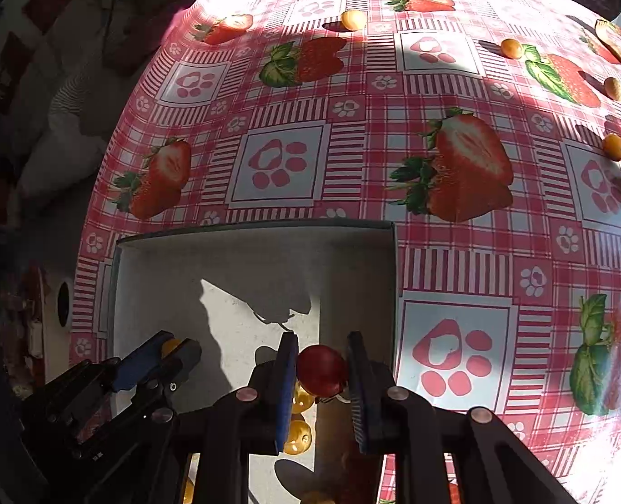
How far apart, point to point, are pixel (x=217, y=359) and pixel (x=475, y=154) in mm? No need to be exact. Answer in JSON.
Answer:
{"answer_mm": 221}
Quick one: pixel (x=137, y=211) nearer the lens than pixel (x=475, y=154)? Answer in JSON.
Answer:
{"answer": false}
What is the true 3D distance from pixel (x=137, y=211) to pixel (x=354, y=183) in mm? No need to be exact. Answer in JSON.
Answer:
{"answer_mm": 198}
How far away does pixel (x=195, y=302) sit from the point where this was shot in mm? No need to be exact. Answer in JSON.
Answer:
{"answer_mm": 189}
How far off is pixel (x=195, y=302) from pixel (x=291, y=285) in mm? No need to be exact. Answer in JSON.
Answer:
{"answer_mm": 77}
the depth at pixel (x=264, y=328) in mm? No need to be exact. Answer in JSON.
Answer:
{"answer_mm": 168}
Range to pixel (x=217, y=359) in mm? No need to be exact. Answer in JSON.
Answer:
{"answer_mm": 173}
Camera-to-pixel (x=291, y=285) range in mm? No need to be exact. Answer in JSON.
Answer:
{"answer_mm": 169}
